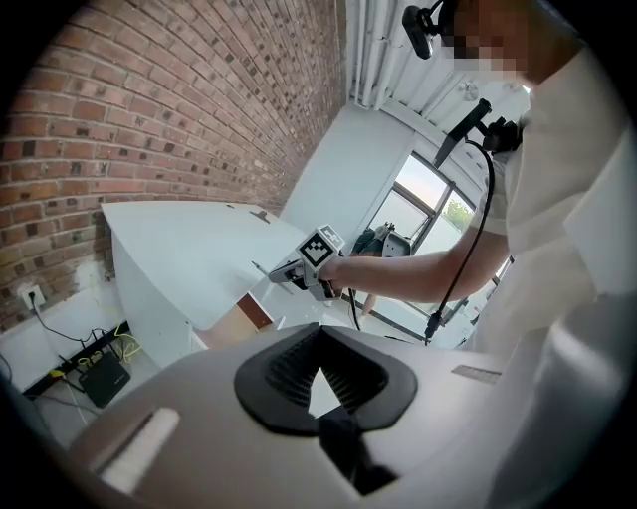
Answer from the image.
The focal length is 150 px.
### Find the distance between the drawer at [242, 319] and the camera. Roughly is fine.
~59 cm

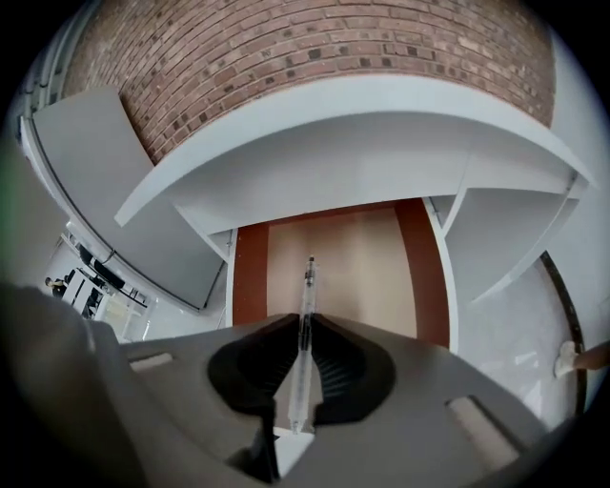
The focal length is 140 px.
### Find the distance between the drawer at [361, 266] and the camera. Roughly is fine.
~26 cm

